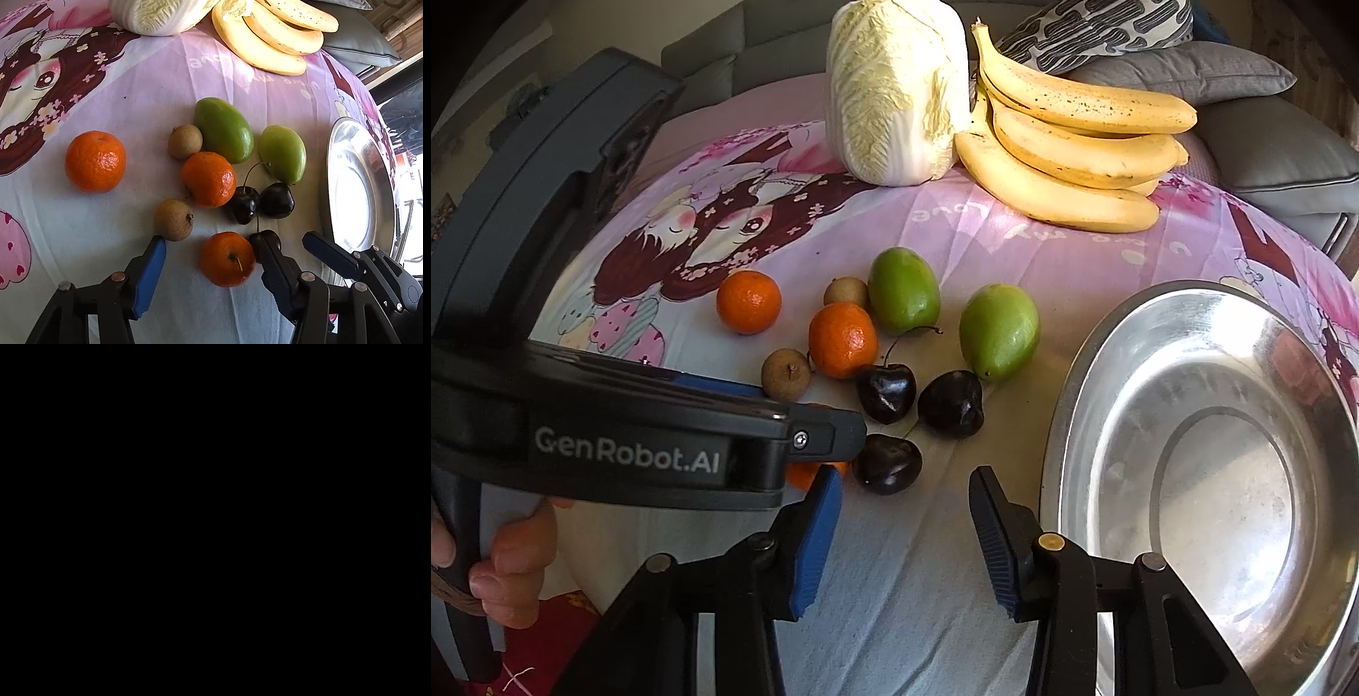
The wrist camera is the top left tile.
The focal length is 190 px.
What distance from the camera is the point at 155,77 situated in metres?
0.147

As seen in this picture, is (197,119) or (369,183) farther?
(369,183)

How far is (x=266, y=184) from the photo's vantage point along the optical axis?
157 millimetres

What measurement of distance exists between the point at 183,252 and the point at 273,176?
94 millimetres

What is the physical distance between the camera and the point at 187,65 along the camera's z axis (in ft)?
0.531

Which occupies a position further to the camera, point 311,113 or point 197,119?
point 311,113

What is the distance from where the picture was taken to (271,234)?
13.1cm

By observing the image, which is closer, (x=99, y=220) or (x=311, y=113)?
(x=99, y=220)

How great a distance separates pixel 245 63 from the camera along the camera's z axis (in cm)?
19.9

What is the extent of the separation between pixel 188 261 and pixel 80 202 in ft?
0.275

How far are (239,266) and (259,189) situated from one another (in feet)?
0.223

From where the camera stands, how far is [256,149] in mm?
163

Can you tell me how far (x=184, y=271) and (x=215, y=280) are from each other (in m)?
0.023

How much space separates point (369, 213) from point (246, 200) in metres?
0.245

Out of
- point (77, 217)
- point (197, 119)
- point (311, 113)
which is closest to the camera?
point (77, 217)

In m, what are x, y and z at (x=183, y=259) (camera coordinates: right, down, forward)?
(-0.019, 0.057, 0.117)

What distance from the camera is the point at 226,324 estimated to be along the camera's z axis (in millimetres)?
109

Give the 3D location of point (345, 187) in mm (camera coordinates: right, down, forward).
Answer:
(177, 16, 206)

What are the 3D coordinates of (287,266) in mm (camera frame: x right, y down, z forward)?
(37, 45, 80)

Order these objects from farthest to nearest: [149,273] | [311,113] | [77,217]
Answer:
[311,113] → [77,217] → [149,273]

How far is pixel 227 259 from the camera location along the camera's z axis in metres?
0.104

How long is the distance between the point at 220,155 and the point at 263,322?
139 millimetres

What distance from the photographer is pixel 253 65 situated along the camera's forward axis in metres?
0.204
